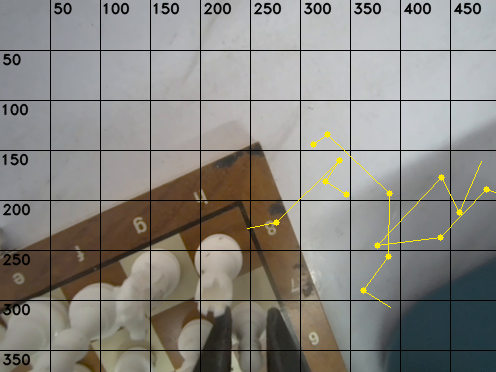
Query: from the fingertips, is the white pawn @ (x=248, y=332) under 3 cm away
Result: yes
